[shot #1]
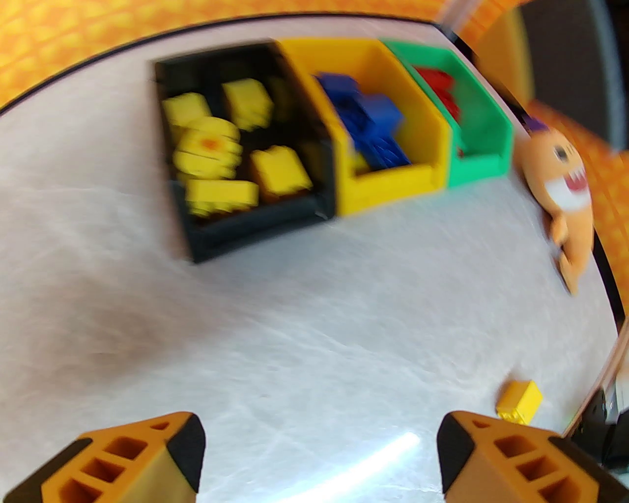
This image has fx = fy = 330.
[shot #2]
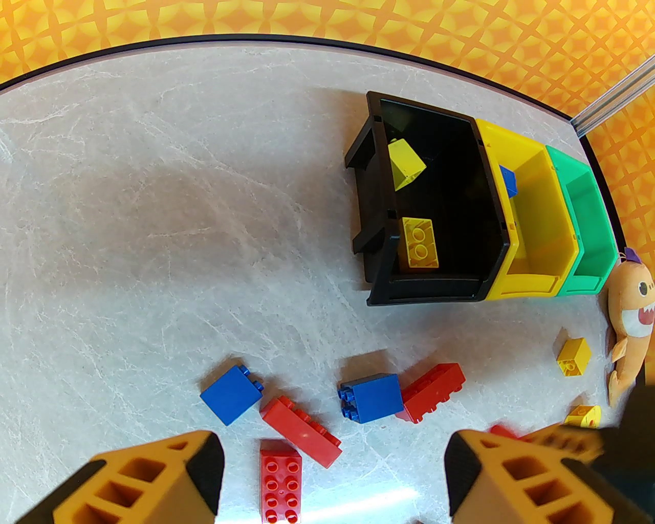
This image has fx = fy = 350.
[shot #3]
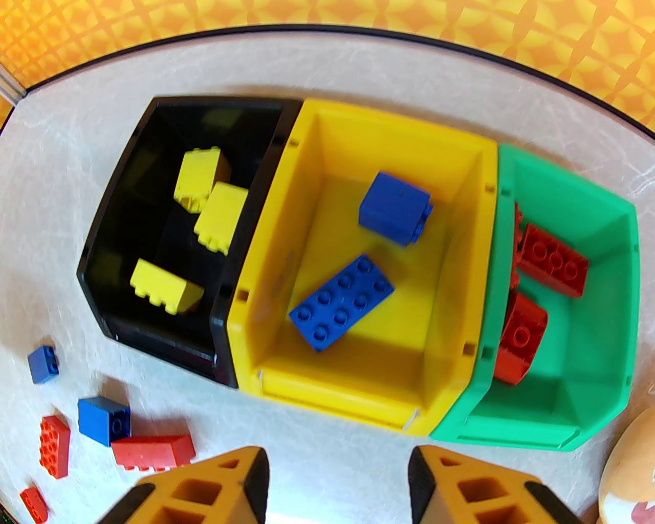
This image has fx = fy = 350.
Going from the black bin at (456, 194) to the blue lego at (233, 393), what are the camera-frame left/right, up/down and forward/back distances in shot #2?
Left by 0.202 m, down by 0.172 m, back by 0.087 m

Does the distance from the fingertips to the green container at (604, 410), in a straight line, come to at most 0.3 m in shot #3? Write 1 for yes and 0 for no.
1

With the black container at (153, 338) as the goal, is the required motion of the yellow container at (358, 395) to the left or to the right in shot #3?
Left

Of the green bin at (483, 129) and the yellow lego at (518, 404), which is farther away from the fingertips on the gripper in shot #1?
The green bin

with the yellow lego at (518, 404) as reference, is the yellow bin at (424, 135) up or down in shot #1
Up

